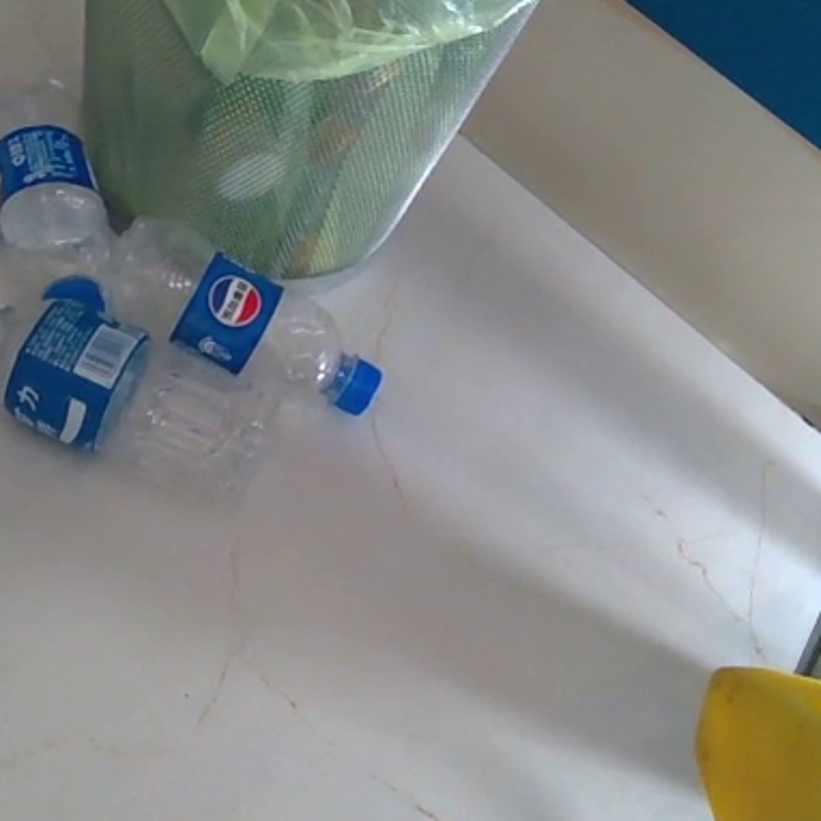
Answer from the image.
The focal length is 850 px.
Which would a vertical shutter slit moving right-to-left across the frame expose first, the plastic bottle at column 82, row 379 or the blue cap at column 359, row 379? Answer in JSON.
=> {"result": "the blue cap"}
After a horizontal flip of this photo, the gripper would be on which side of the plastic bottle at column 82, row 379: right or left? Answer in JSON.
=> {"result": "left"}
